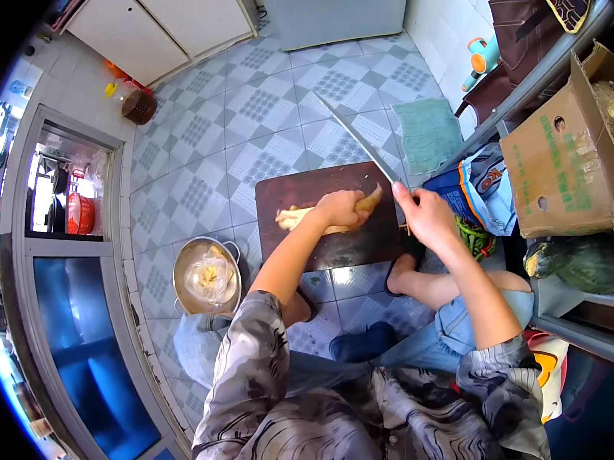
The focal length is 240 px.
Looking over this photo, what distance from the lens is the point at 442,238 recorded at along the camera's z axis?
270 millimetres

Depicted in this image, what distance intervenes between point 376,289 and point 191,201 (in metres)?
0.759

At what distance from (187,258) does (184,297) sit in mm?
151

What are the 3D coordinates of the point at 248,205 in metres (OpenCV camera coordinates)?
(-0.203, -0.086, 0.805)

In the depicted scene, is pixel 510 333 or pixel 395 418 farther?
pixel 395 418

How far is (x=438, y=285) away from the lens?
0.426 m

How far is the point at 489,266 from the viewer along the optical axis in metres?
0.596

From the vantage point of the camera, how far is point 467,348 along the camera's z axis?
281 mm

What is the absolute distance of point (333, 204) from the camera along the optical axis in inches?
17.48

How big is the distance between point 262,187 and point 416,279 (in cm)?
46.3

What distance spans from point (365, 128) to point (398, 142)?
124 millimetres

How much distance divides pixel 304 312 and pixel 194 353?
391mm

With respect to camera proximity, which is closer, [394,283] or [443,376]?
[443,376]

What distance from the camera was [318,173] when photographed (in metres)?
0.597

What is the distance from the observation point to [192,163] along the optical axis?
0.875 m

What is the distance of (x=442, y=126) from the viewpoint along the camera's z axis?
0.686 meters

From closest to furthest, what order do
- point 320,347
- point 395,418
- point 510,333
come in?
1. point 510,333
2. point 395,418
3. point 320,347

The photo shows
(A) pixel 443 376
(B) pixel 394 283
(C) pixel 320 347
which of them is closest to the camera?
(A) pixel 443 376

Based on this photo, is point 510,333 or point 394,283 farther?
point 394,283

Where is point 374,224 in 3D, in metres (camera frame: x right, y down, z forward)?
(0.178, -0.016, 0.613)

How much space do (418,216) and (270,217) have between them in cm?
41.3

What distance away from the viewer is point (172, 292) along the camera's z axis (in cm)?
87.9

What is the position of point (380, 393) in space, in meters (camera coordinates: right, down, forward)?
(0.105, 0.250, 0.284)
